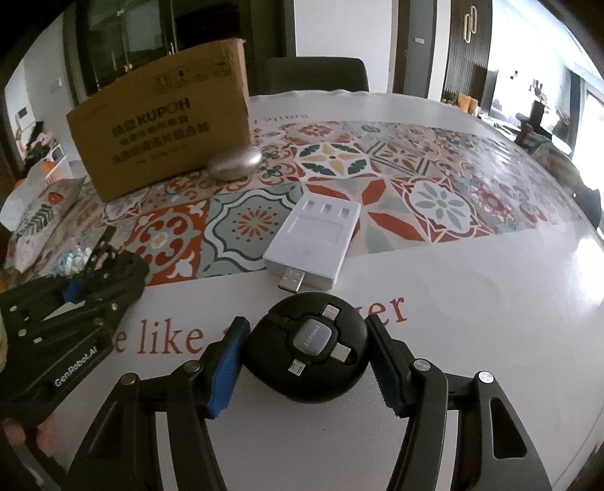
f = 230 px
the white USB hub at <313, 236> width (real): 4.8 cm.
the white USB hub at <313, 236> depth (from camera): 15.5 cm.
